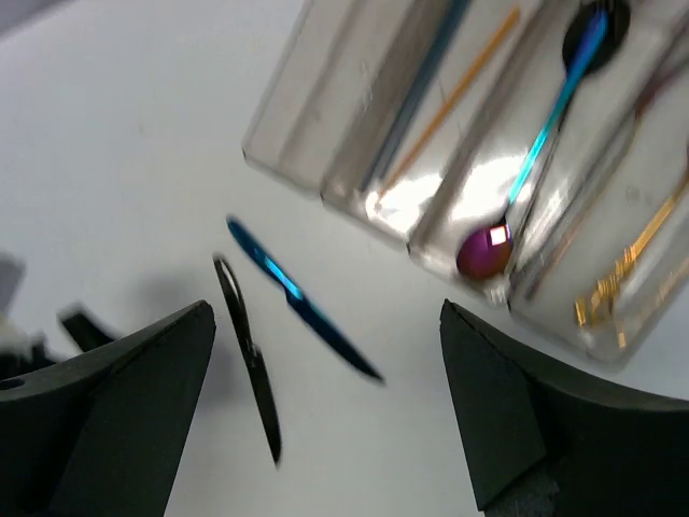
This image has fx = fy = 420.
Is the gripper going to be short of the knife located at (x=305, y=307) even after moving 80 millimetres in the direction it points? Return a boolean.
true

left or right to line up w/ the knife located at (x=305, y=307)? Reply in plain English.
Left, no doubt.

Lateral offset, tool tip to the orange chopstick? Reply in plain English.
Roughly 134 millimetres right.

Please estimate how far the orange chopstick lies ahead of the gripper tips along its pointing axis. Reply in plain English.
Approximately 272 millimetres.

